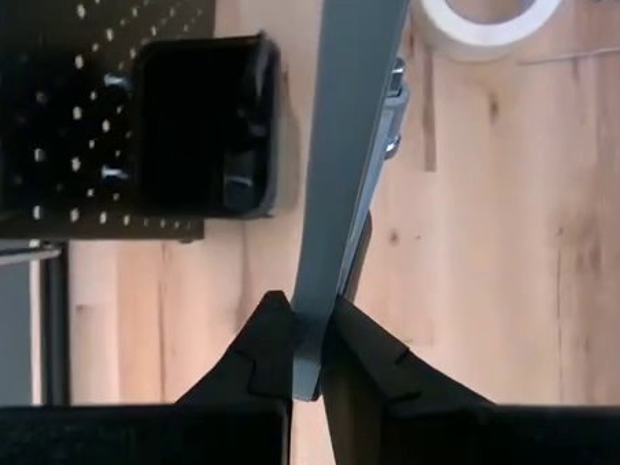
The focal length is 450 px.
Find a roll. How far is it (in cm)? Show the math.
Pixel: (469, 41)
Edge pixels: (419, 24), (545, 24)
Span in pixels = 545 - 419 = 126 px
Physical span ≈ 9.7 cm
Depth = focal length * physical span / span in pixels = 450 * 9.7 / 126 = 34.6 cm
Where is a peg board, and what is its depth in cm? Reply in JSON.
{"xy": [73, 33], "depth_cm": 22.5}
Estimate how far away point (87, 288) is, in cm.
44.3
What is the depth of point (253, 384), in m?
0.063
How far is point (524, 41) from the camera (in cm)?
36.3
